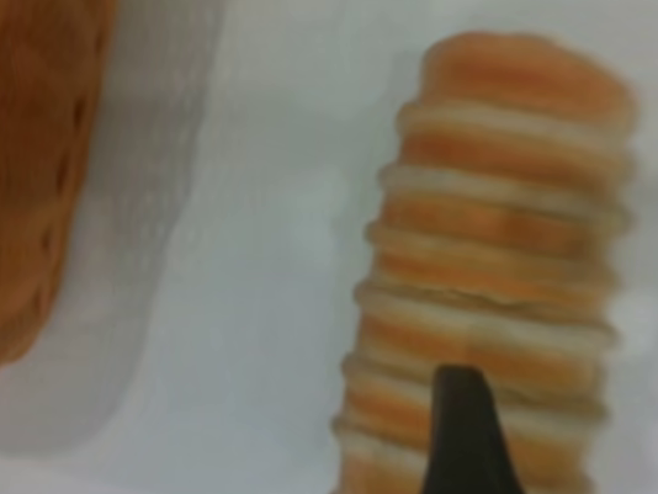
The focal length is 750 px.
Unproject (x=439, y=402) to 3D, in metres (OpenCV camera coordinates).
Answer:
(0.017, 0.023, 0.114)

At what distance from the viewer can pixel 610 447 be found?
199mm

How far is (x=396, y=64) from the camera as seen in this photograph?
0.706 feet

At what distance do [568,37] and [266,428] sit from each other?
137 millimetres

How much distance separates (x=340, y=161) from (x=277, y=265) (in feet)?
0.115

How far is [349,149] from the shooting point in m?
0.216

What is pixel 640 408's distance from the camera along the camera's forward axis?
0.196 m

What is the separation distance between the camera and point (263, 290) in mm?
218

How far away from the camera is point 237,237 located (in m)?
0.220

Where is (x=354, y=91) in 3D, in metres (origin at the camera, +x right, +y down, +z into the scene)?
(0.007, -0.045, 0.217)

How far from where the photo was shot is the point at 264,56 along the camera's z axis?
0.223m

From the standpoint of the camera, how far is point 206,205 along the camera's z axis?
22.3 centimetres

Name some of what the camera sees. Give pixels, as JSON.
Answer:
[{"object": "bread", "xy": [504, 242]}]

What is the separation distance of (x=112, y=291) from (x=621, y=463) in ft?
0.491

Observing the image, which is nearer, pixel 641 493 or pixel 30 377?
pixel 641 493
